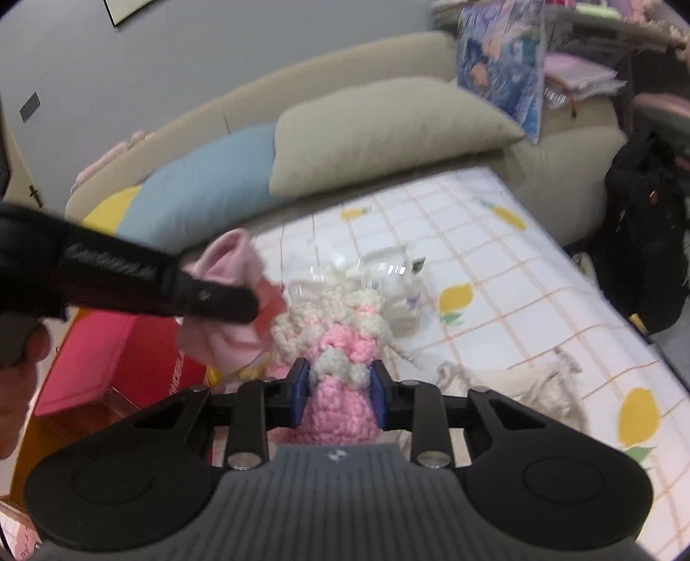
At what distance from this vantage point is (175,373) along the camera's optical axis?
23.5 centimetres

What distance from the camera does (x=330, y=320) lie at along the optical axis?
0.154 metres

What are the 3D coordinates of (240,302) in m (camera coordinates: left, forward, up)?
(0.046, 0.146, -0.005)

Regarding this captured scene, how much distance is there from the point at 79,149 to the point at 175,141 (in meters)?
0.679

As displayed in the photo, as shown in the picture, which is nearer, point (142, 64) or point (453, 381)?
point (453, 381)

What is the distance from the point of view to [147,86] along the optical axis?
103.7 centimetres

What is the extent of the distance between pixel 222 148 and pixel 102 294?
68.5 cm

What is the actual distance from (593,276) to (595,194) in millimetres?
193

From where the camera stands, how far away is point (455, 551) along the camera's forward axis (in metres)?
0.033

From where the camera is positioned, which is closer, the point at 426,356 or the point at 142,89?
the point at 426,356

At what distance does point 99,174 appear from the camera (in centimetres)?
111.9

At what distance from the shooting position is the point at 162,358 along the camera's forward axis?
22.6 cm

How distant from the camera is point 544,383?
6.49 inches

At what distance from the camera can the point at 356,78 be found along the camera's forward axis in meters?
1.001

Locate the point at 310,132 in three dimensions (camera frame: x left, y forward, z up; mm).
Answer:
(52, 530, 283)

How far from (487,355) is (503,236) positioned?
15.8 centimetres

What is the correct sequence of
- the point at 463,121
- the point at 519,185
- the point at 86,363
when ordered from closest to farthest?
1. the point at 86,363
2. the point at 463,121
3. the point at 519,185
